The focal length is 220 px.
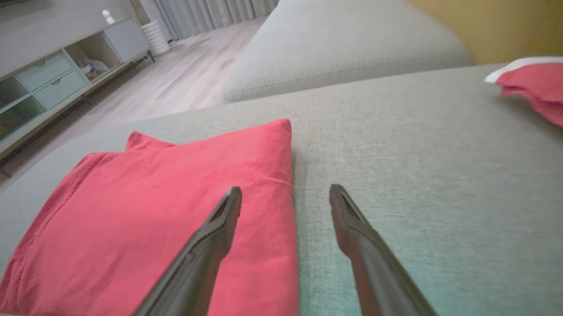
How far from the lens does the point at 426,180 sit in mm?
154

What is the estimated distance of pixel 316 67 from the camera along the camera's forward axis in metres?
0.45

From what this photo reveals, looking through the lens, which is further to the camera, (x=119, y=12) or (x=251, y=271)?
(x=119, y=12)

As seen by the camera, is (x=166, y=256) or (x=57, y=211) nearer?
(x=166, y=256)

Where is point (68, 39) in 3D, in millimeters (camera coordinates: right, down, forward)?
(-1992, -1272, 1900)

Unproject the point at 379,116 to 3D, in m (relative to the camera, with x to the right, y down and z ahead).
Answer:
(0.099, -0.060, 0.220)

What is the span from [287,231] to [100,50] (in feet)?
9.55

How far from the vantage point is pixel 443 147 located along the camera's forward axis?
0.564ft

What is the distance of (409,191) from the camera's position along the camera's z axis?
0.15 m

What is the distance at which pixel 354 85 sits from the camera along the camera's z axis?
301mm

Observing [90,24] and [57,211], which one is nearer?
[57,211]

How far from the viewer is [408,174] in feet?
0.53

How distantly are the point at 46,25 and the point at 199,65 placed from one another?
1338 millimetres

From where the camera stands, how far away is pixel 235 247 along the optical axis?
13.0cm

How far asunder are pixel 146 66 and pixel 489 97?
10.379 ft

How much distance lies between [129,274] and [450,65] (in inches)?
22.16

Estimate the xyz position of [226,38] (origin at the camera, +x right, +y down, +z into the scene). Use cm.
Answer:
(-64.3, -158.8, 247.4)

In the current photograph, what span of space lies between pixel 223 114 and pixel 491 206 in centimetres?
30.8

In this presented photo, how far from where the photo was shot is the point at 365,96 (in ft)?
0.85

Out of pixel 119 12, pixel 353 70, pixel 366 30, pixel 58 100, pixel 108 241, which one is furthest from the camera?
pixel 119 12

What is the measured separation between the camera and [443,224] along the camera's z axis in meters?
0.13

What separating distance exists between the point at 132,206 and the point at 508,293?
0.23 meters

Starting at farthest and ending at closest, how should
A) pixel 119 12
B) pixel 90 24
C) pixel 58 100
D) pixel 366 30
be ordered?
pixel 119 12
pixel 90 24
pixel 58 100
pixel 366 30
